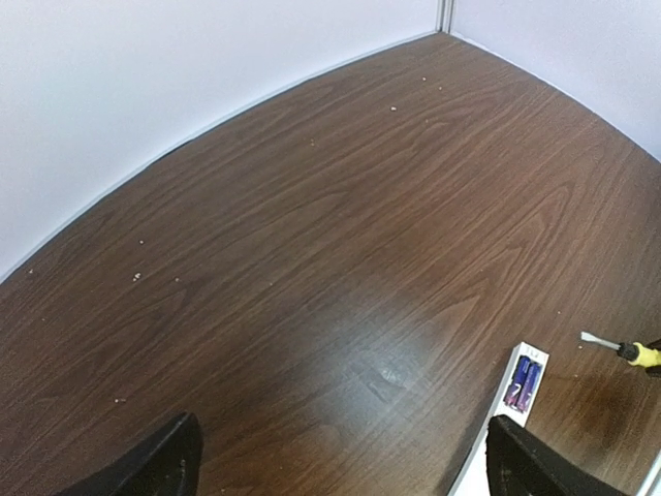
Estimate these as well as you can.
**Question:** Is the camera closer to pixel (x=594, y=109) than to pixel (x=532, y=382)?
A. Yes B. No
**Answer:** B

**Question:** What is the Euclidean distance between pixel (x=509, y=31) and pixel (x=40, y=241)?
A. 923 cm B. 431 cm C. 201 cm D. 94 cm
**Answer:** D

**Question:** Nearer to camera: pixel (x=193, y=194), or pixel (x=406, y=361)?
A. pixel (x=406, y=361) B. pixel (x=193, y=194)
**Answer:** A

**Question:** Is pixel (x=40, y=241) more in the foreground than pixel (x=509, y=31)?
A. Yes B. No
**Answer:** A

